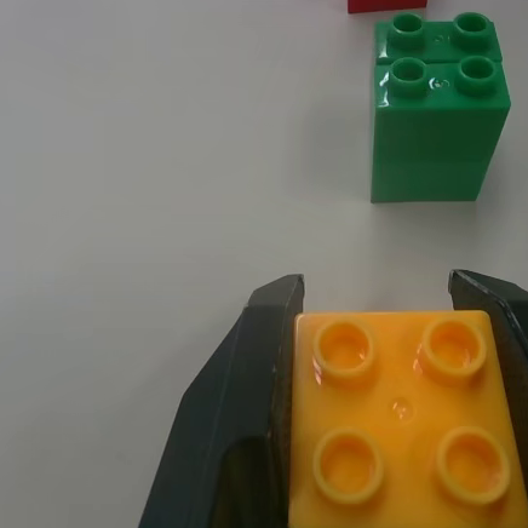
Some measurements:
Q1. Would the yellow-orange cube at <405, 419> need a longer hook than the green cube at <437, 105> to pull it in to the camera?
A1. No.

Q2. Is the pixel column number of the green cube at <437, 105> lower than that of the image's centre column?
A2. No.

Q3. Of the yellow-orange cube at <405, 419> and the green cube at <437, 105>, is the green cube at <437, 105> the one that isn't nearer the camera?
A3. Yes.

